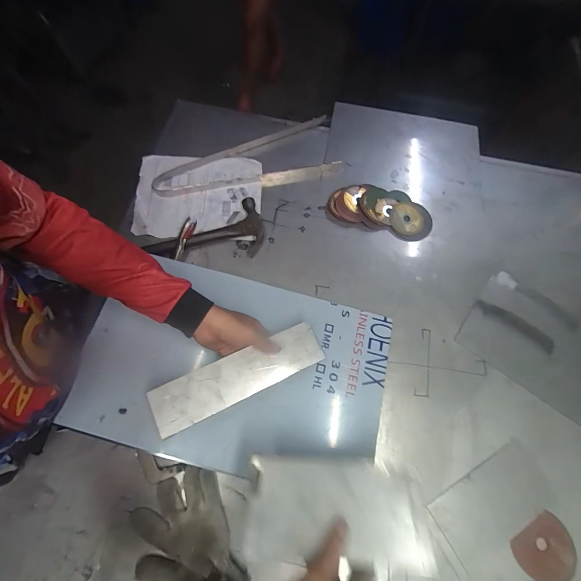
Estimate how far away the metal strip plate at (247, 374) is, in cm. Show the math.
Opposite edges: (153, 417), (315, 335)
Real size: about 28.6 cm
Size in the image = sqrt((315 - 153)^2 + (417 - 335)^2) = 182 px
Focal length: about 300 px
Depth = focal length * real size / size in the image = 300 * 28.6 / 182 = 47.1 cm
